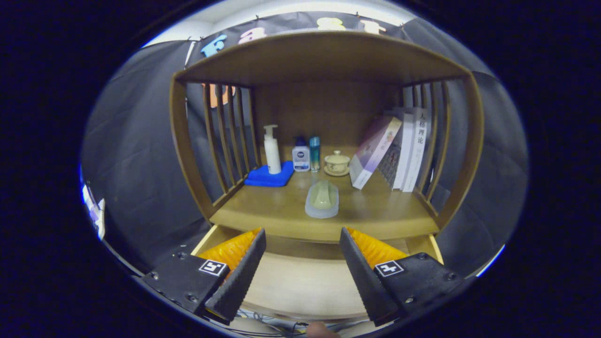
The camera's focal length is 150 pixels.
> Depth-wise, the blue cloth at (268, 178) or the pulled-out drawer at (300, 281): which comes first?
the pulled-out drawer
> What is the depth value of point (193, 237)? In centimeters, please.
85.9cm, roughly.
> Are the camera and the pale green bar at (322, 199) separated by more than 17cm?
yes
> Is the white pump bottle at (272, 150) at less than 80cm from the camera?
yes
> For this photo, is the lidded cup at (337, 163) or point (350, 157) closer to the camera?
The lidded cup at (337, 163) is in front.
> Taking point (361, 168) as the reference, how far behind it is point (198, 212) in depth? In centimeters, please.
Point (198, 212) is 55.5cm farther back.
> From the camera's point of view, which is nearer: the small white bottle at (300, 157) or point (276, 276)?
The nearer one is point (276, 276).
